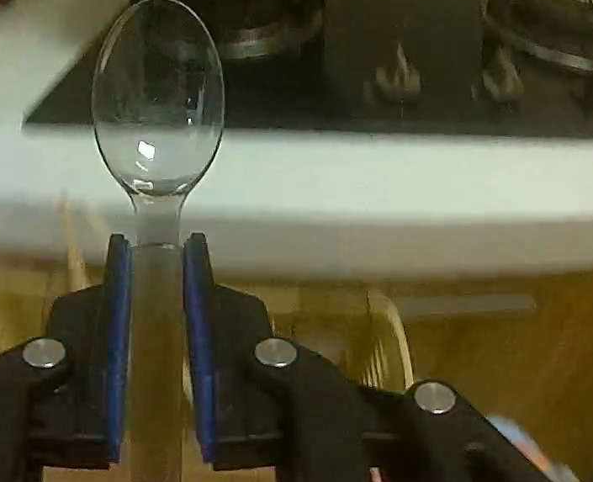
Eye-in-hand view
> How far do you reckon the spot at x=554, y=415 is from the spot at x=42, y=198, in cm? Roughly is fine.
about 60 cm
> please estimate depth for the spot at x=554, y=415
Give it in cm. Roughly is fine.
about 56 cm
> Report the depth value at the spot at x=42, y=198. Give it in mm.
about 316 mm
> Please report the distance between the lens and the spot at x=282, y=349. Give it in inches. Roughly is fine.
about 3 in
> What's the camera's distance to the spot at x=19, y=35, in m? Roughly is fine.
about 0.55 m
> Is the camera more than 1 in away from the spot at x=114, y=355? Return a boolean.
true
